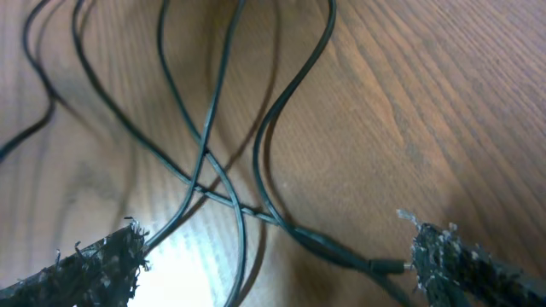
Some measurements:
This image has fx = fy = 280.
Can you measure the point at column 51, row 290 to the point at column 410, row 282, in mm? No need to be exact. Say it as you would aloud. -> One hundred sixty-nine millimetres.
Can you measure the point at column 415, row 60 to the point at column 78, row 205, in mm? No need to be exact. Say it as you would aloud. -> Two hundred seventy-four millimetres.
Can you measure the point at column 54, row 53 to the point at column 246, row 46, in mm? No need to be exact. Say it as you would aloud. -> One hundred eighty-three millimetres.
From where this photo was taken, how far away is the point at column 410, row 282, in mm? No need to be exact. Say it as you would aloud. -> One hundred fifty-nine millimetres.
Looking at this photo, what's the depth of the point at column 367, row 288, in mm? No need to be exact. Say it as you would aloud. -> One hundred sixty millimetres.
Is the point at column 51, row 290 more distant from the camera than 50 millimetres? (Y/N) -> Y.
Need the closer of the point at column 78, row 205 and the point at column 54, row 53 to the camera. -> The point at column 78, row 205.
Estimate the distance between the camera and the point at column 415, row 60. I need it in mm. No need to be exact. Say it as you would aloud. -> Two hundred fourteen millimetres.
